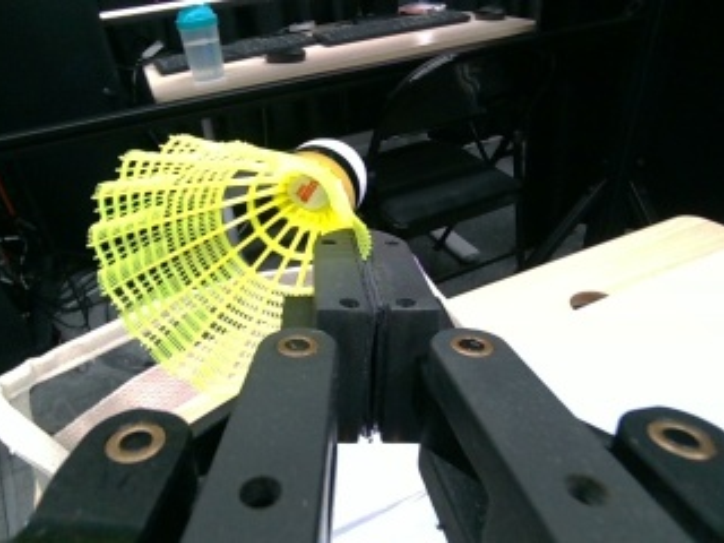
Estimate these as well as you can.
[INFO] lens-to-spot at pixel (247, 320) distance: 16.5 centimeters
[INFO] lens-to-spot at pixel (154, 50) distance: 144.1 centimeters
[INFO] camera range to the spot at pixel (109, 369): 21.5 centimeters
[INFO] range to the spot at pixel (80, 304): 167.9 centimeters
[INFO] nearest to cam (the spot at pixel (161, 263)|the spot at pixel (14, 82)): The spot at pixel (161, 263)
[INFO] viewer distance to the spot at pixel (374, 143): 106.1 centimeters
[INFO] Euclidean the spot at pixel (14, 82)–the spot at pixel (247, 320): 162.5 centimeters
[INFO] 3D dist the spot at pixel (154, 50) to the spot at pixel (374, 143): 85.4 centimeters
